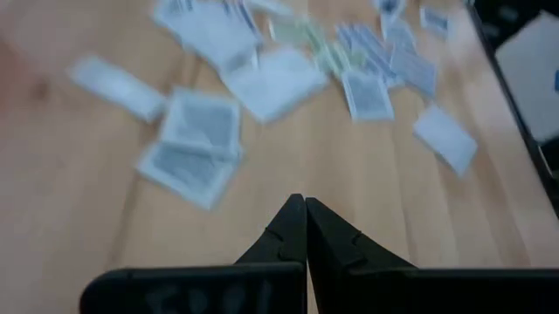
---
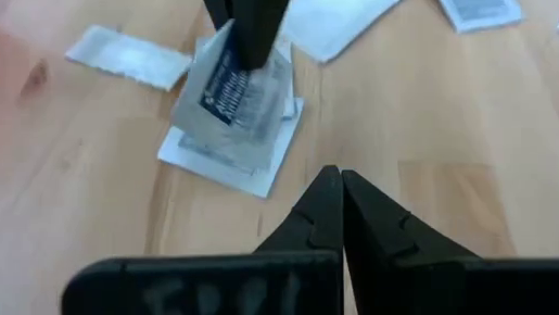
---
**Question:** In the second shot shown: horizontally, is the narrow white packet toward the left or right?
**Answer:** left

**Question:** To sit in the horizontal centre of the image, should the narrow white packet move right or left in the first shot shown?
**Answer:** right

